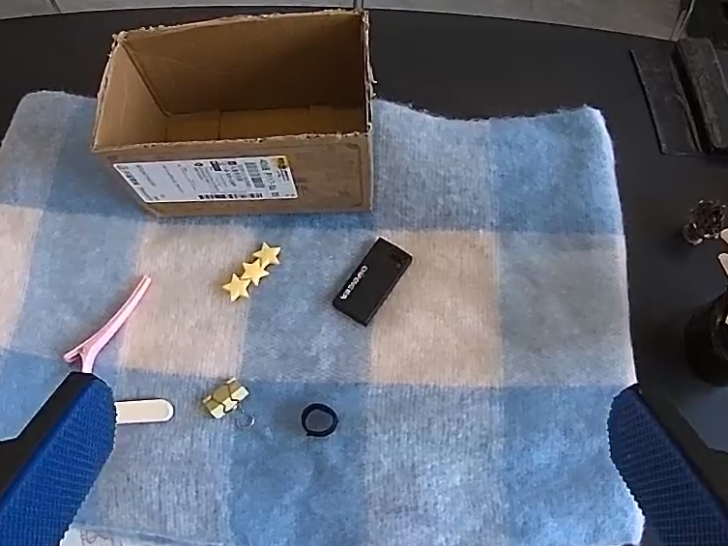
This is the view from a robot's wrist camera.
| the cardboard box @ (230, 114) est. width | 155 mm |
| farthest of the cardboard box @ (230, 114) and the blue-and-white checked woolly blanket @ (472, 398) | The cardboard box |
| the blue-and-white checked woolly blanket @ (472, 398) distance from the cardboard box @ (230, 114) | 323 mm |
